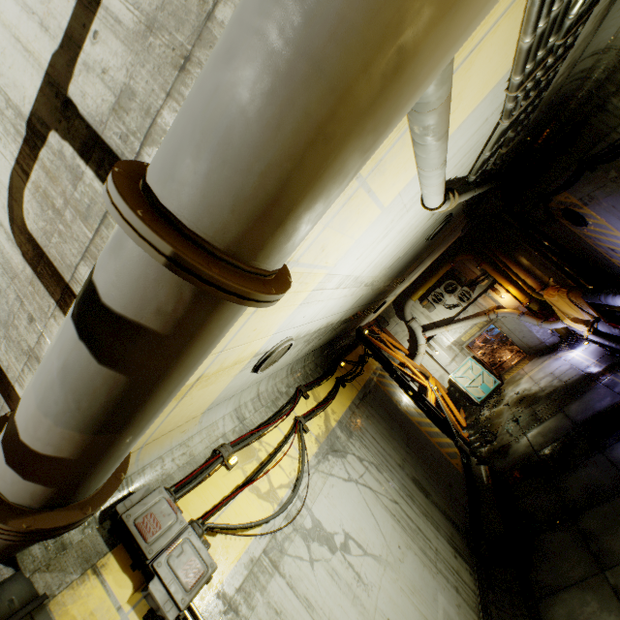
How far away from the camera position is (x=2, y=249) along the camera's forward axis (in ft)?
7.11

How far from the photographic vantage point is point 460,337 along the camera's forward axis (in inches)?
686

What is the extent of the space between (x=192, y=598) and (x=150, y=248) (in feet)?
13.1

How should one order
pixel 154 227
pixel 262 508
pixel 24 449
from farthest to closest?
pixel 262 508
pixel 24 449
pixel 154 227

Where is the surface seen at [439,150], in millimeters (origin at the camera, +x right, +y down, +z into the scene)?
(961, -1185, 2305)

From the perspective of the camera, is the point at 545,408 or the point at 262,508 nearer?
the point at 262,508

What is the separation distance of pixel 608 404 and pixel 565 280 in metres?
8.32

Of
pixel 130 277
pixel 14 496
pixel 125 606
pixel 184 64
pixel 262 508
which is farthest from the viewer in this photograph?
pixel 262 508

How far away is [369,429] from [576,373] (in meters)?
9.49

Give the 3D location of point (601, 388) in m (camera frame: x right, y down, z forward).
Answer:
(9.68, 2.63, 10.31)

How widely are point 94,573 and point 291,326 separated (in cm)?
329

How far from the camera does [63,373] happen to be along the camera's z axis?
41.2 inches

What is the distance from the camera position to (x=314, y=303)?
4.47 metres

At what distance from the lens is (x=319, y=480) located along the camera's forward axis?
584cm

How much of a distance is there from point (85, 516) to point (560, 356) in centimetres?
1777

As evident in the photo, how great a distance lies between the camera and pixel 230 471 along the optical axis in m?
4.74

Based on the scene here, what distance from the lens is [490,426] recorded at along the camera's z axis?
13.8m

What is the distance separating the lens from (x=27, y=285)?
209 cm

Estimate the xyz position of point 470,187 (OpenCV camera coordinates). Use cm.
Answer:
(278, -213, 538)

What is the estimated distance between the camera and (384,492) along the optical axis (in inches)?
272

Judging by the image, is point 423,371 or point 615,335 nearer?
point 615,335

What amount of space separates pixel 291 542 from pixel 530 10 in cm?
618

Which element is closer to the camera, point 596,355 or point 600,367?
point 600,367
